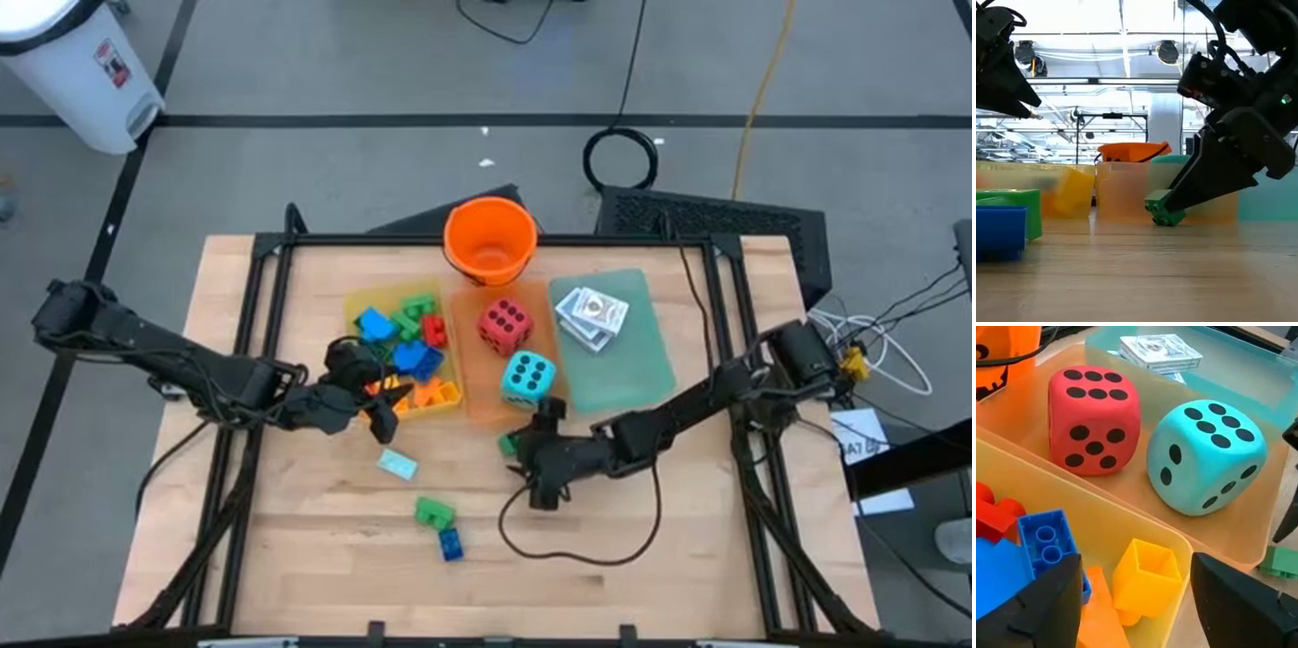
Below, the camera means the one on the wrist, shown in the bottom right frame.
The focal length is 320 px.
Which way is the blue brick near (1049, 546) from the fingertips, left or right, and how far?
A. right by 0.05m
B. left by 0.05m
B
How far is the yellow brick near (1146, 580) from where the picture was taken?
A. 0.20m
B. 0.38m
A
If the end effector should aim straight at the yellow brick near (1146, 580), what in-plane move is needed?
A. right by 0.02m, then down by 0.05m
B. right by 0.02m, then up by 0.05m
A
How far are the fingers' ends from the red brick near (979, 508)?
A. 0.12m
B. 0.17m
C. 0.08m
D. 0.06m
B
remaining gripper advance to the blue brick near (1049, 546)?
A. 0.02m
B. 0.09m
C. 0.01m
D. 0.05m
B
